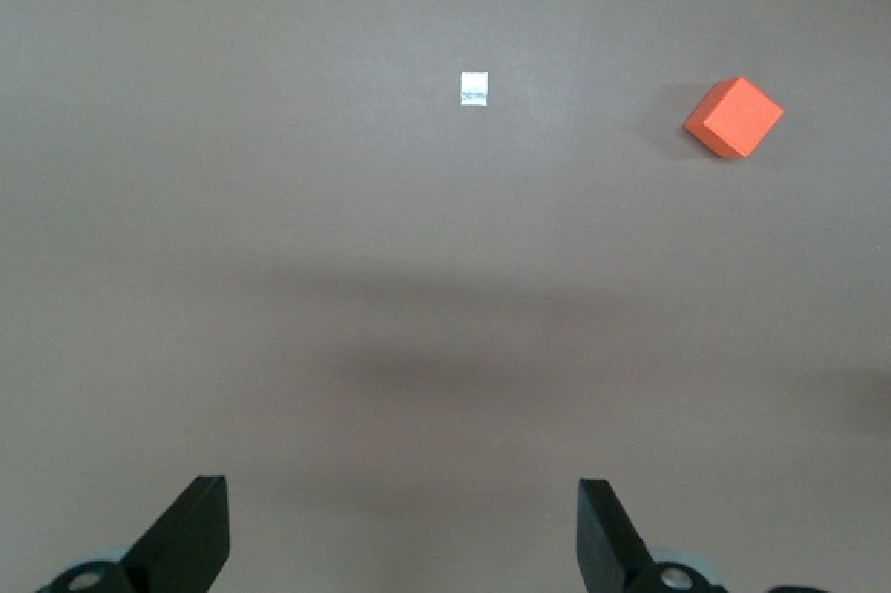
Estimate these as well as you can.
the orange cube width, estimated: 5.9 cm
the orange cube distance from lens: 49.9 cm
